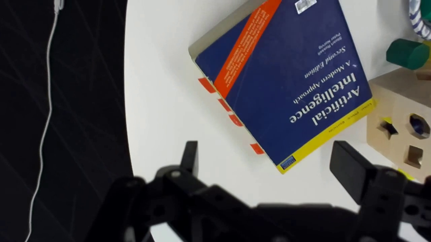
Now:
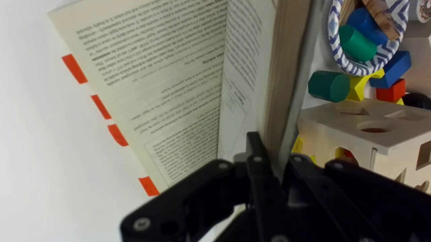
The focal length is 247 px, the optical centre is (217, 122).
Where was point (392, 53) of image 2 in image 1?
out of view
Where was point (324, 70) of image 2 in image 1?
[403, 39]
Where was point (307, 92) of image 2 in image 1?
[384, 60]
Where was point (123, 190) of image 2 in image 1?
[241, 154]
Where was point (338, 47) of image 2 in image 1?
[419, 21]
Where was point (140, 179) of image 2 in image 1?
[251, 144]
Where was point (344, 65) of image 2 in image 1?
[424, 35]
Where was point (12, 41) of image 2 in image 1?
[172, 75]
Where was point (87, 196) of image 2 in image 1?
[220, 159]
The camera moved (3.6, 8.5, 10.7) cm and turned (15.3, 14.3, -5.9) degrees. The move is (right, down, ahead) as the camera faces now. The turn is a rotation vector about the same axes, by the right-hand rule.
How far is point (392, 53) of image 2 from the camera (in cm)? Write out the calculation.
Match in image 1: out of view, so can't triangulate
Estimated depth ≈ 36.6 cm
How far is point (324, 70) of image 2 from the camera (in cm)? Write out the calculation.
Match in image 1: (403, 39)
Lens distortion: small
Without the rotation = (403, 39) rotated by (-15.3, -14.3, 5.9) degrees = (318, 127)
Shift in y = 127 - 70 = 57 px
Pixels from centre = 127 - 122 = 5 px
Depth = (focal length × move down - pixels from centre × move ahead) / shift = (247 × 8.5 - 5 × 10.7) / 57 = (2099.5 - 53.5) / 57 = 2046 / 57 = 35.9 cm
